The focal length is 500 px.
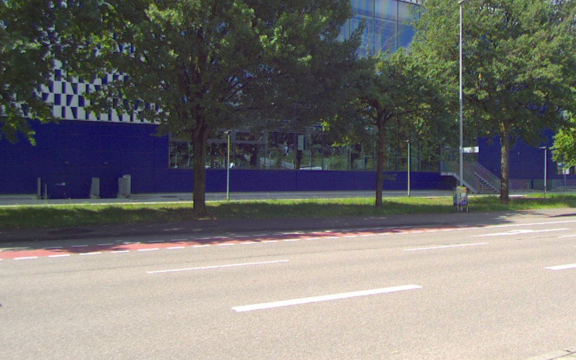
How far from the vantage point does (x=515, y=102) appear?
29.9 m

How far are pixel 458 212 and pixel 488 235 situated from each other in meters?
9.04

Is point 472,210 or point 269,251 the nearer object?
point 269,251

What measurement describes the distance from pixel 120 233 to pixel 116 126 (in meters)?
19.8

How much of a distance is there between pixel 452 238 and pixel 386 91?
12.2 metres

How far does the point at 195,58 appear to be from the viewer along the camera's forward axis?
23.1 meters

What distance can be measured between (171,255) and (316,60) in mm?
11799

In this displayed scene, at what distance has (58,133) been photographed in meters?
32.3

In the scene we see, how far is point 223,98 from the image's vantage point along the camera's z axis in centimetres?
2303

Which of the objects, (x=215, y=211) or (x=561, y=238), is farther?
(x=215, y=211)

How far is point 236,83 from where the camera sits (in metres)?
24.9

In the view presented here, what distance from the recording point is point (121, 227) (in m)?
17.2

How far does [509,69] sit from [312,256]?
23.1m

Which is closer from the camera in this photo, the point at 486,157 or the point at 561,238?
the point at 561,238

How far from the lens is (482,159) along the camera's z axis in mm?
50565

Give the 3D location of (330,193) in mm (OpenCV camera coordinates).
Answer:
(3032, 879, 35104)

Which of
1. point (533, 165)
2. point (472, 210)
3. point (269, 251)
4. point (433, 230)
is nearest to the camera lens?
point (269, 251)

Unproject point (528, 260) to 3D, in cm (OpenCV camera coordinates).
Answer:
(457, 147, 937)

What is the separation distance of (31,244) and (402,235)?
10062 millimetres

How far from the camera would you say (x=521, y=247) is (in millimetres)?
11209

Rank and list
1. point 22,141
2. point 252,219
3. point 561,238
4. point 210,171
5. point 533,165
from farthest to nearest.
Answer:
point 533,165 > point 210,171 > point 22,141 > point 252,219 > point 561,238

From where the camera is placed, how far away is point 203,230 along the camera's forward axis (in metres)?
16.7

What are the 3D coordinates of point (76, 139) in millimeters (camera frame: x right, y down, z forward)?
(-13936, -2587, 32792)
